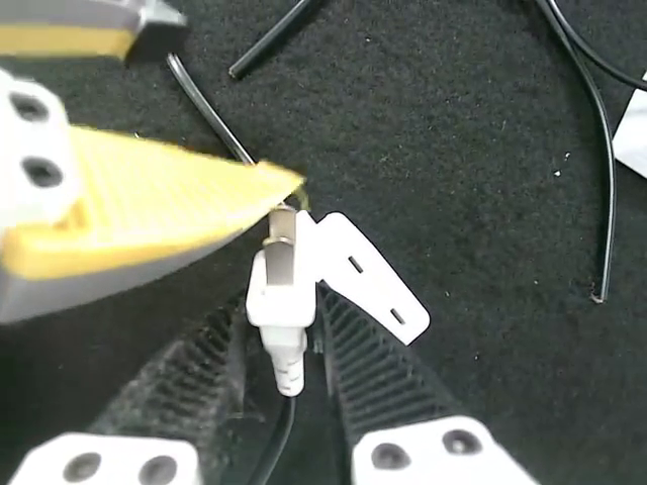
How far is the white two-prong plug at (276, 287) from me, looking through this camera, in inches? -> Somewhere near 4.1 inches.
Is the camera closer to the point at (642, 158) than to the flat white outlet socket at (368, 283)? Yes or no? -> No
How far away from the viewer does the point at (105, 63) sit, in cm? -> Around 16.1 centimetres.
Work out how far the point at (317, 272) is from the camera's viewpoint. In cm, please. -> 14.8 centimetres from the camera.
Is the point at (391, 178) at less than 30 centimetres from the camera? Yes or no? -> Yes
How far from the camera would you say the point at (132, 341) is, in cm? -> The depth is 15.7 centimetres.
